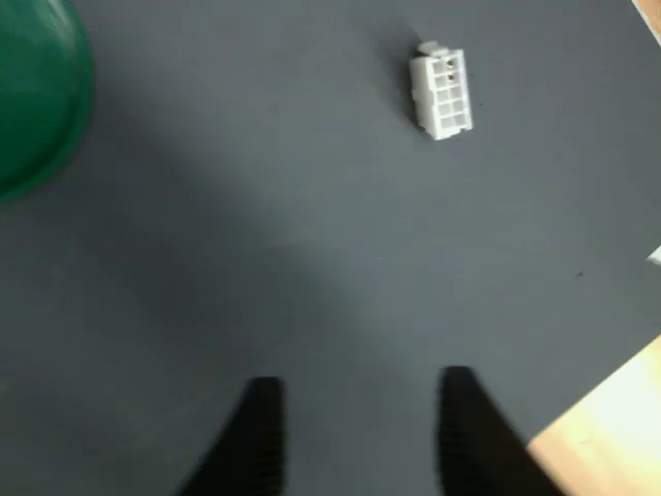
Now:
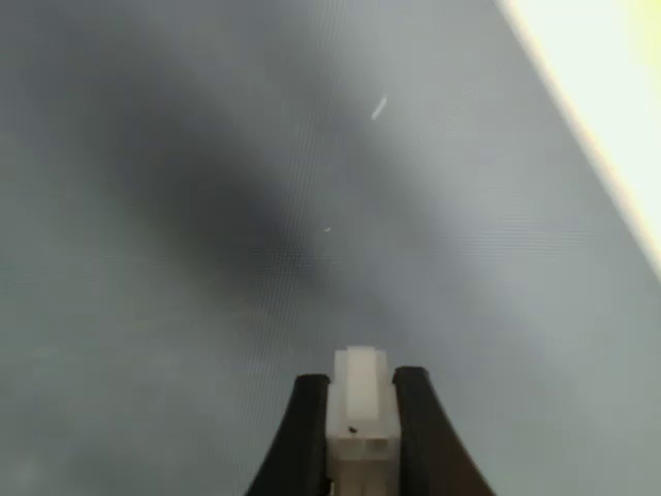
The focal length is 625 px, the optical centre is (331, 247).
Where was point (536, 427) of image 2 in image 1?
[555, 163]
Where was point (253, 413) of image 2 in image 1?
[332, 165]
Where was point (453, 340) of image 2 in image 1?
[488, 87]
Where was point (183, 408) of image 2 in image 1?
[276, 163]
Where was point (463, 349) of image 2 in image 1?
[496, 95]
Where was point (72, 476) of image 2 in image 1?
[185, 234]
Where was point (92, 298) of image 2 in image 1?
[201, 61]
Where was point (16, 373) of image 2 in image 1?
[138, 136]
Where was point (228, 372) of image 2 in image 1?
[312, 127]
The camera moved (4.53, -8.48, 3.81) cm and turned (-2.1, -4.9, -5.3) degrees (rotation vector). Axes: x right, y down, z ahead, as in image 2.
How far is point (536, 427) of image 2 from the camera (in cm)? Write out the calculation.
Match in image 1: (555, 163)
Lens distortion: small
Corrected for the turn = (555, 163) rotated by (2.1, 4.9, 5.3) degrees = (627, 161)
Parallax in y = 161 - 427 = -266 px
Pixels from centre = 161 - 247 = -86 px
Depth = (focal length * move down - pixels from centre * move ahead) / parallax = (625 * (-8.48) - (-86) * 3.81) / (-266) = (-5300 - (-327.66)) / (-266) = -4972.34 / (-266) = 18.7 cm
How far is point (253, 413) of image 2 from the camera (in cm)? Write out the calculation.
Match in image 1: (332, 165)
Lens distortion: small
Corrected for the turn = (332, 165) rotated by (2.1, 4.9, 5.3) degrees = (394, 144)
Parallax in y = 144 - 413 = -269 px
Pixels from centre = 144 - 247 = -103 px
Depth = (focal length * move down - pixels from centre * move ahead) / parallax = (625 * (-8.48) - (-103) * 3.81) / (-269) = (-5300 - (-392.43)) / (-269) = -4907.57 / (-269) = 18.2 cm
